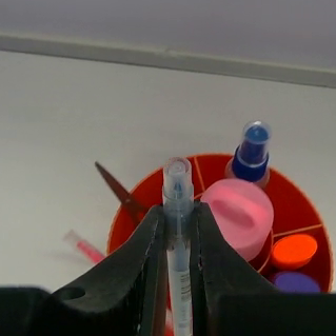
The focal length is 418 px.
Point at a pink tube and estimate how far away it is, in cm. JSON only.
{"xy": [238, 215], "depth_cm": 21.8}
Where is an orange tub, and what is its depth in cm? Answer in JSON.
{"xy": [328, 257], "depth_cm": 26.9}
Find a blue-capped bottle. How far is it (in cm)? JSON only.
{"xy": [253, 149], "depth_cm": 24.8}
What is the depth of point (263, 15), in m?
0.468
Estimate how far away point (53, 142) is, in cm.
42.5
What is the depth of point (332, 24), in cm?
46.7
